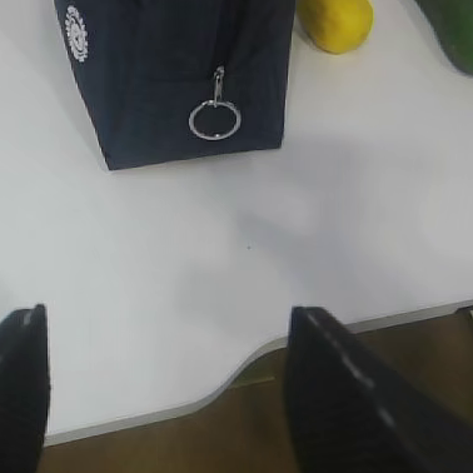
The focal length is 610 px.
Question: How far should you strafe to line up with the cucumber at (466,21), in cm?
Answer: It comes to 21.4 cm to the right.

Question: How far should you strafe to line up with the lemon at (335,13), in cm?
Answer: It comes to 12.0 cm to the right.

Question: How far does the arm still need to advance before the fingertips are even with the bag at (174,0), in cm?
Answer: That'd be 20.0 cm.

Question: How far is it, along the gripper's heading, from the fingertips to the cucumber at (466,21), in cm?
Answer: Looks like 35.6 cm.

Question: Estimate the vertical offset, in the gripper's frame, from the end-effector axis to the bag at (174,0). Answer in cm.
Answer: Move the gripper 5.5 cm up.

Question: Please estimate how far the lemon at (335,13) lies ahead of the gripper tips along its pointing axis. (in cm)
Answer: About 34.8 cm, forward only.

